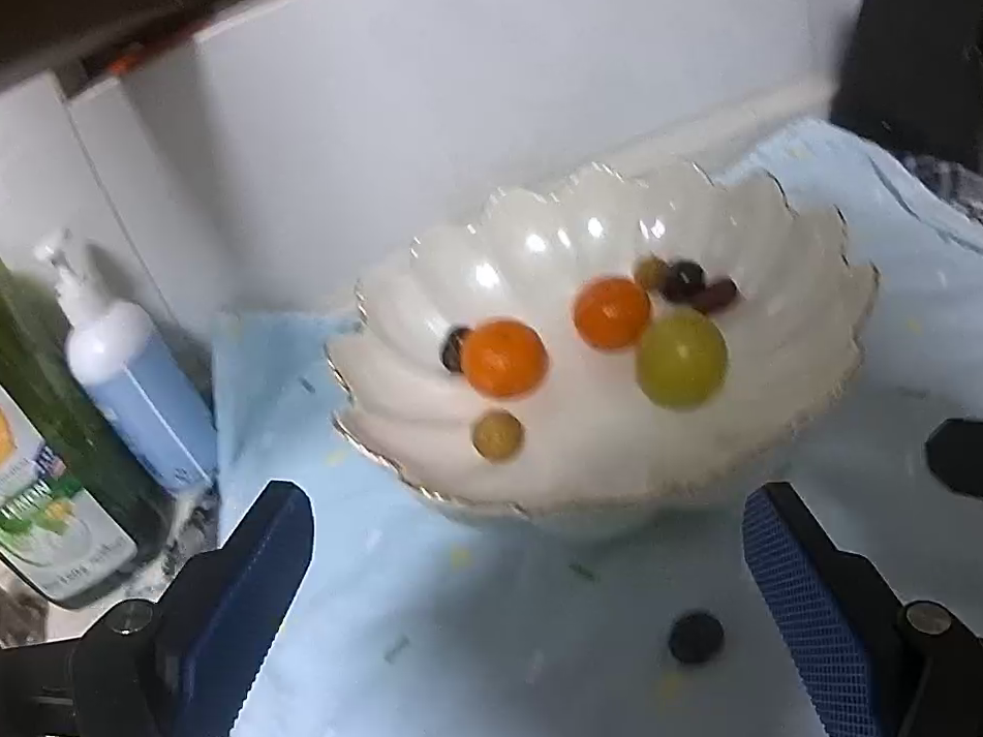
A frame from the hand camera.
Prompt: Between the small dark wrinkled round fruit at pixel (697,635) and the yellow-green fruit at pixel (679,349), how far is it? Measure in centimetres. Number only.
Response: 13.8

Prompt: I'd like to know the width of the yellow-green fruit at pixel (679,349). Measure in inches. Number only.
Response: 1.8

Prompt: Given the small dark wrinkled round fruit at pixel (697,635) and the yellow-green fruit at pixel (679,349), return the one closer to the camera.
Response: small dark wrinkled round fruit

